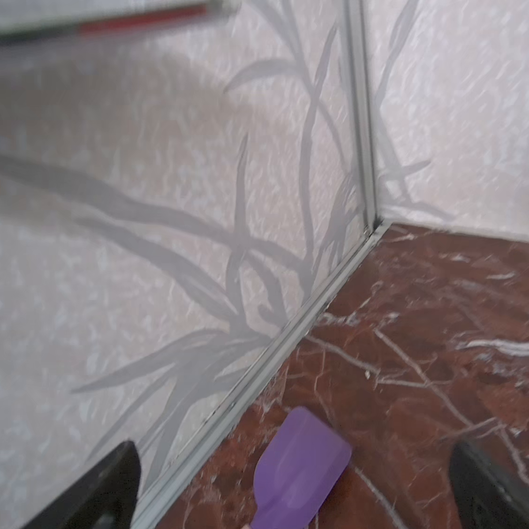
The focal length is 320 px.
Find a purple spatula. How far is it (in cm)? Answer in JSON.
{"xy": [299, 472], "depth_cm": 27.9}
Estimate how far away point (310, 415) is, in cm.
30.7
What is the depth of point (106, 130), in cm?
25.8
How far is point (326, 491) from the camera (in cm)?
25.8
